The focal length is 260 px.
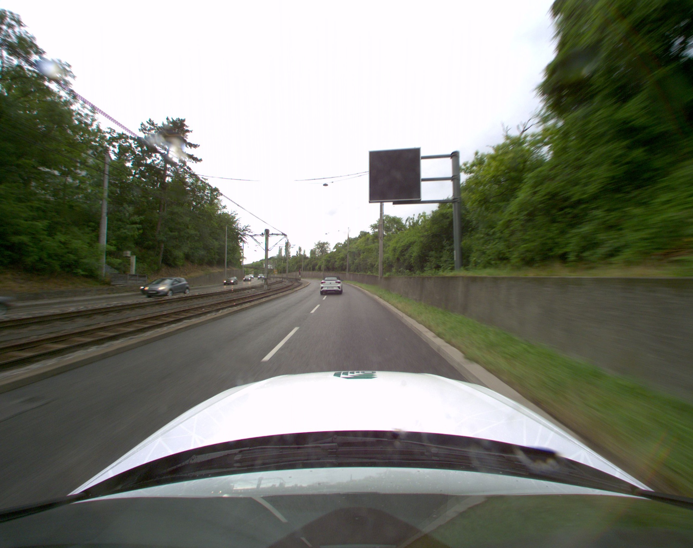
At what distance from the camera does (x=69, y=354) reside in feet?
16.1

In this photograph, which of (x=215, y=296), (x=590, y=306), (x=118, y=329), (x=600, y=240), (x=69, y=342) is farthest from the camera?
(x=215, y=296)

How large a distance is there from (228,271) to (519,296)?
5953cm

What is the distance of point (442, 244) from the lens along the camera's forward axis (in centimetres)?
1509

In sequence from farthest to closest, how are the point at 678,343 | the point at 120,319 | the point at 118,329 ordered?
the point at 120,319
the point at 118,329
the point at 678,343

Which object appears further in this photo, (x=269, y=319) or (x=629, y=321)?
(x=269, y=319)

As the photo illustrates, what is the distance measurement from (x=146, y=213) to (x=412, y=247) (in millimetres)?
34535

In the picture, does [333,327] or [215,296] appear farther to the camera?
[215,296]

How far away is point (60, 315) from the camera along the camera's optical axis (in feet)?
34.4

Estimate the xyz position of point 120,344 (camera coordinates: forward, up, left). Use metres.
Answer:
(5.54, -1.51, 4.93)

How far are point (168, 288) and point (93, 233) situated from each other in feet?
37.2

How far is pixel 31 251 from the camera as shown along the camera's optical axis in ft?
56.9

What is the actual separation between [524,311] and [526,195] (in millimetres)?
3738

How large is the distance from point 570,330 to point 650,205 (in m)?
3.17

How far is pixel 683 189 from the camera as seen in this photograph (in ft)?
14.3

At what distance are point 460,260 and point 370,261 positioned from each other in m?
25.8

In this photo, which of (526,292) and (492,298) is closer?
(526,292)

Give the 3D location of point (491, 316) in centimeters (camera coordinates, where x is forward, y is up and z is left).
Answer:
(596, -100, -321)

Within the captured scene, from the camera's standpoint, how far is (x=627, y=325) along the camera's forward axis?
10.0 ft

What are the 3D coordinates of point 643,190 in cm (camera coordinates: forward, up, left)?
(492, 153, -555)

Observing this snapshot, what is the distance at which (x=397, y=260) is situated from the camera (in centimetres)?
2026

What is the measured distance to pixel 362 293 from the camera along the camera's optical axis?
21385 millimetres

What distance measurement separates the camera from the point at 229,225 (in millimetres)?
55411
